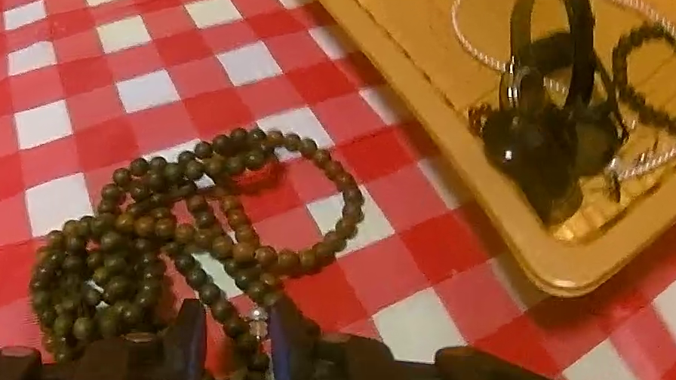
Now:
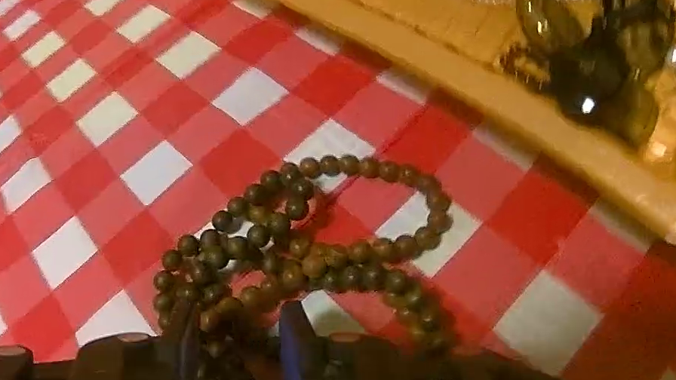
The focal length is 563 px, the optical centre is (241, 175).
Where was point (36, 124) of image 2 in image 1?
[61, 15]
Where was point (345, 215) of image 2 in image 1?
[287, 184]
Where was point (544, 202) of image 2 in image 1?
[452, 238]
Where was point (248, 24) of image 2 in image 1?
[273, 8]
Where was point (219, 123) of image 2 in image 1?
[215, 75]
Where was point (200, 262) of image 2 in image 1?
[155, 170]
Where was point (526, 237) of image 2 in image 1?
[427, 258]
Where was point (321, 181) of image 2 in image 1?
[280, 152]
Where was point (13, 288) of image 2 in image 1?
out of view
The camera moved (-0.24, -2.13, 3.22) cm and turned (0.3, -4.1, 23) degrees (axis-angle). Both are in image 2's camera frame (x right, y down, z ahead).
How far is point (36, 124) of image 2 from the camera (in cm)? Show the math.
In image 1: (61, 15)
Lens distortion: too large to triangulate
Estimated depth ≈ 30.3 cm
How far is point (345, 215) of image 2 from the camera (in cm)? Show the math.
In image 1: (287, 184)
Lens distortion: small
Corrected for the turn = (287, 184) rotated by (-0.3, 4.1, -23) degrees = (327, 160)
Parallax in y = 160 - 215 = -55 px
Pixels from centre = 160 - 175 = -15 px
Depth = (focal length · move down - pixels from centre · move ahead) / parallax = (563 · (-2.13) - (-15) · 3.22) / (-55) = (-1199.19 - (-48.3)) / (-55) = -1150.89 / (-55) = 20.9 cm
